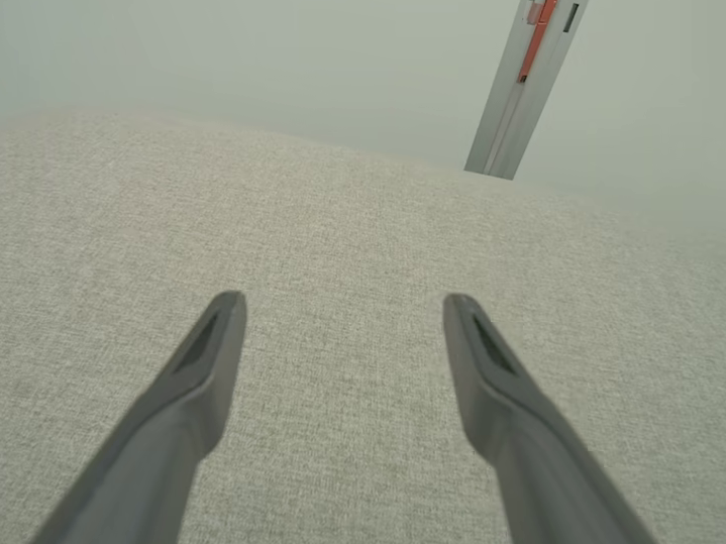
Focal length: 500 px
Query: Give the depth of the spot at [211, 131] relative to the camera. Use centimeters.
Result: approx. 43.1 cm
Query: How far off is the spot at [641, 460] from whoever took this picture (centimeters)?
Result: approx. 21.8 cm
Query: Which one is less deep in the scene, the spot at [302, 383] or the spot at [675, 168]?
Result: the spot at [302, 383]
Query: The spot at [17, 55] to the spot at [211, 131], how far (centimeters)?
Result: approx. 51.8 cm
